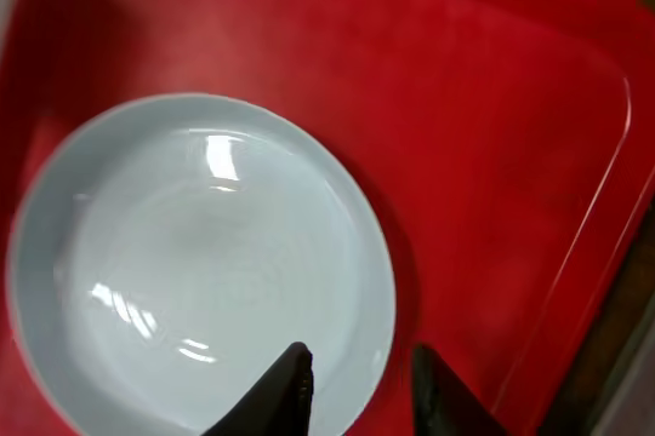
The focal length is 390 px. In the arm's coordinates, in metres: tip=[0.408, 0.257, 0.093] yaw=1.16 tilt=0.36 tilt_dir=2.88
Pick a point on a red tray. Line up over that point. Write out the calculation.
Red tray: pixel (491, 107)
Spot straight below the gripper: (371, 276)
Gap right in the image: about 0.055 m
Gap up in the image: about 0.080 m
Image right, in the arm's axes = (cos(yaw), sin(yaw)) = (cos(1.16), sin(1.16)) = (0.399, 0.917)
Image up, in the arm's axes = (-sin(yaw), cos(yaw)) = (-0.917, 0.399)
Move = gap right * image right + gap up * image up = 0.055 * (0.399, 0.917) + 0.080 * (-0.917, 0.399) = (-0.051, 0.082) m
Goal = tip + move = (0.408, 0.257) + (-0.051, 0.082) = (0.357, 0.339) m
Distance to move = sqrt((-0.051)^2 + 0.082^2) = 0.097 m
Lined up before moving (within 0.02 m)? 0.097 >= 0.02, so no
